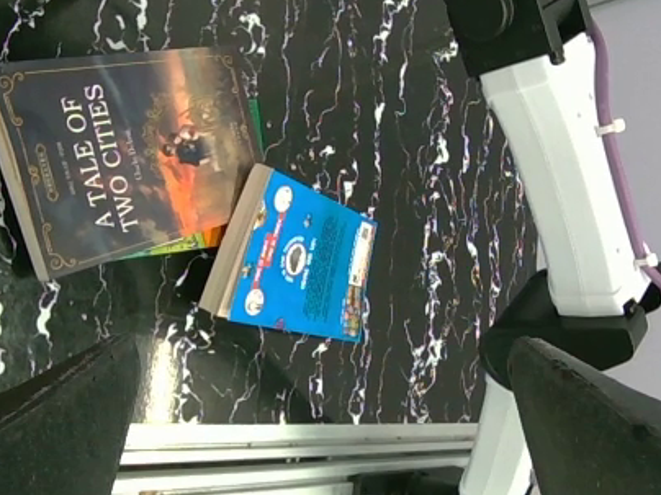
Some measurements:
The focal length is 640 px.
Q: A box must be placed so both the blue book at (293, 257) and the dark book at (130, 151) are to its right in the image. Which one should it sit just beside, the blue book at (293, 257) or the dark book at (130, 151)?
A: The dark book
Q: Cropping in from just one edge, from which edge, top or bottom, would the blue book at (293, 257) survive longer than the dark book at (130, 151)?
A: Top
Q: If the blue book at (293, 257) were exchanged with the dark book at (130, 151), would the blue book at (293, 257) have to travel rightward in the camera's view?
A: No
